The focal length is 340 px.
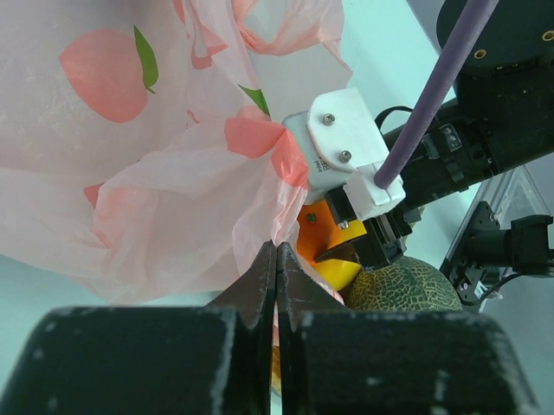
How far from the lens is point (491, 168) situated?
211mm

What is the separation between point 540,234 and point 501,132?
0.385m

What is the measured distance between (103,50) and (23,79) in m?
0.074

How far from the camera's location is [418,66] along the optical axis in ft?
1.970

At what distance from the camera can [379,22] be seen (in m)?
0.558

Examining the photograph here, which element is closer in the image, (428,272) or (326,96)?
(326,96)

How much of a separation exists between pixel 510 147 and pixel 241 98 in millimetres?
163

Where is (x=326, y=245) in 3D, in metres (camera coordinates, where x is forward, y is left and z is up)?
(0.336, -0.046, -0.035)

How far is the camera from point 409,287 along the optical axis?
33.9cm

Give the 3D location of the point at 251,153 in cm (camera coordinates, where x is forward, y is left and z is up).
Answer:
(18.1, 1.5, 3.0)

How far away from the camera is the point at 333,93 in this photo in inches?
6.82

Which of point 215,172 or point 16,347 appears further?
point 16,347

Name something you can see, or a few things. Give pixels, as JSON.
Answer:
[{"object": "bag", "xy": [130, 173]}]

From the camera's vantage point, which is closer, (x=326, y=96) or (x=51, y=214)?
(x=326, y=96)

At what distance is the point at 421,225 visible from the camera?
0.538 meters

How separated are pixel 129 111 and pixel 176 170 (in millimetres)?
162

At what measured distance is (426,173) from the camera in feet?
0.730

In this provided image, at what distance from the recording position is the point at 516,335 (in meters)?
0.644
